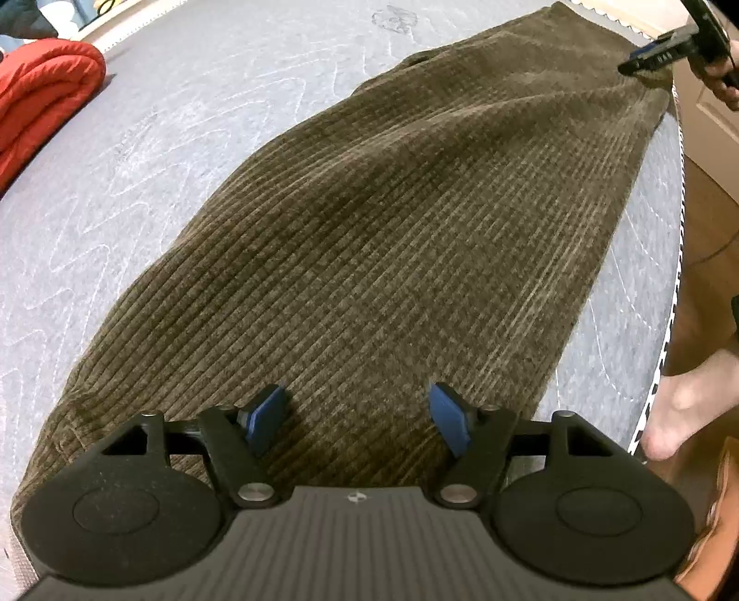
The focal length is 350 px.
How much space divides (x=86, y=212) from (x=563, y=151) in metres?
0.43

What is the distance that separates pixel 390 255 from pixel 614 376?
0.13 metres

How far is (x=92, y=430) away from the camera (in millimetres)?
125

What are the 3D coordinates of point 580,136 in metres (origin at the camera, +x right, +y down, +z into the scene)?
(0.164, -0.129, 0.195)

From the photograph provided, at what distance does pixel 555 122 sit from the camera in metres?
0.20

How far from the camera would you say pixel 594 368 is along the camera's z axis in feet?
0.47

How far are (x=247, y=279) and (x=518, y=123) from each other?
7.73 inches

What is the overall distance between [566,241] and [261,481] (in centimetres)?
18.6

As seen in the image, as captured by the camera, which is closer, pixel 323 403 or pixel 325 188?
pixel 323 403

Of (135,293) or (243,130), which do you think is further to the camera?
(243,130)

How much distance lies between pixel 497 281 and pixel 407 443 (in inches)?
3.47

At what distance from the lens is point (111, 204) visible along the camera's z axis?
25.3 centimetres

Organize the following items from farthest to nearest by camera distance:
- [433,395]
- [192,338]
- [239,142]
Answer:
[239,142] > [192,338] > [433,395]

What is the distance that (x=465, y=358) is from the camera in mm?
147

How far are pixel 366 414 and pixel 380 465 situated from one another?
0.02 metres

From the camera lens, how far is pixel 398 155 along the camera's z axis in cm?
17.4

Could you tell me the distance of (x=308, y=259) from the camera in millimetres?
164

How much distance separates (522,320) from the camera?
153 millimetres

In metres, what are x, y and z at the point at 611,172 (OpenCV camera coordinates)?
(0.175, -0.096, 0.180)

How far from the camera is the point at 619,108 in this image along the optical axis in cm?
20.5

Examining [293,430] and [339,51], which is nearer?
[293,430]

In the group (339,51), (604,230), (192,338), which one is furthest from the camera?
(339,51)

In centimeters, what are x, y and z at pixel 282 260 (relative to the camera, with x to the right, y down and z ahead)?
(-3.8, -2.3, 16.2)
